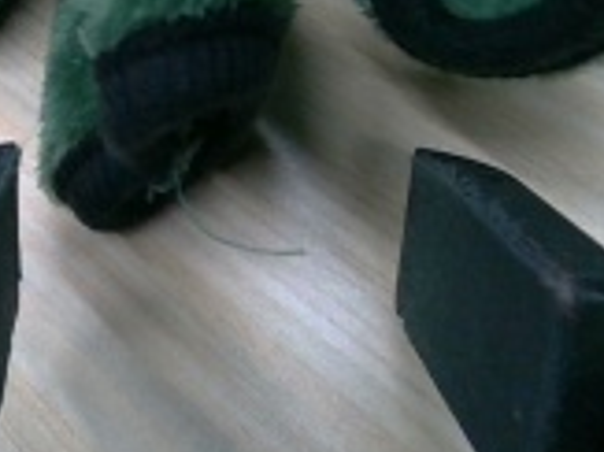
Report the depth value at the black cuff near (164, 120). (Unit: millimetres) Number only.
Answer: 102
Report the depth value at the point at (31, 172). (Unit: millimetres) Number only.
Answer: 126
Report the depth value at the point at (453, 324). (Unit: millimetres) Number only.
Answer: 87
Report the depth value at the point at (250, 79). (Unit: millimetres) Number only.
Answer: 107
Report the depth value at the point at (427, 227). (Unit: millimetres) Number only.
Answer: 92
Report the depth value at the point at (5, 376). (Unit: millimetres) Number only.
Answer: 102
